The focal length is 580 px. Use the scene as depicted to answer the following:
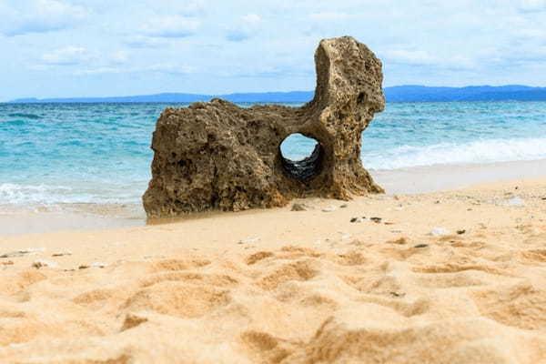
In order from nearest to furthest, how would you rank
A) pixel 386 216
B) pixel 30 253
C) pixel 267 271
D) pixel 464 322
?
pixel 464 322 < pixel 267 271 < pixel 30 253 < pixel 386 216

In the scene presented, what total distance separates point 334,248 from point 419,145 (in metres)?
13.1

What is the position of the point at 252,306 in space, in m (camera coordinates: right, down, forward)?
(-0.09, 0.53, 2.49)

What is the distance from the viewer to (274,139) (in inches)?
274

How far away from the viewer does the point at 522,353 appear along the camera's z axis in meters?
1.80

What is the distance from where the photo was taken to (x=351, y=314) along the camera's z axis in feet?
7.37

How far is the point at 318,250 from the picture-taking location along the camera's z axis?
12.9 feet

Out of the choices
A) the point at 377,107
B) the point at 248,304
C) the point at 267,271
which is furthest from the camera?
the point at 377,107

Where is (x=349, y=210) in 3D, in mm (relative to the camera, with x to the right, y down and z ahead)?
(827, 308, 6242)

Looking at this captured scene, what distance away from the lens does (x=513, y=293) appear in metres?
2.43

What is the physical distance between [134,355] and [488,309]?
138 centimetres

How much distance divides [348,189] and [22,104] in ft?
207

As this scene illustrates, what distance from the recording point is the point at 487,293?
2.51 metres

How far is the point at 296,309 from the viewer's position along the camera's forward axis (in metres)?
2.49

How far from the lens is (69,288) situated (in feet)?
10.2

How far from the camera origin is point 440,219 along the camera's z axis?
5453mm

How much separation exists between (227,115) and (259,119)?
1.31ft

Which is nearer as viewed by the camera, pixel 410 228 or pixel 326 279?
pixel 326 279

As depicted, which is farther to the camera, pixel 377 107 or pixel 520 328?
pixel 377 107

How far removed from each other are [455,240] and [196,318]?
2325mm

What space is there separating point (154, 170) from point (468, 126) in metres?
19.3

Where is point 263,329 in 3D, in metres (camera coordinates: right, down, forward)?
(-0.04, 0.57, 2.24)

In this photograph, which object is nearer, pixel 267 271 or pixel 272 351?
pixel 272 351
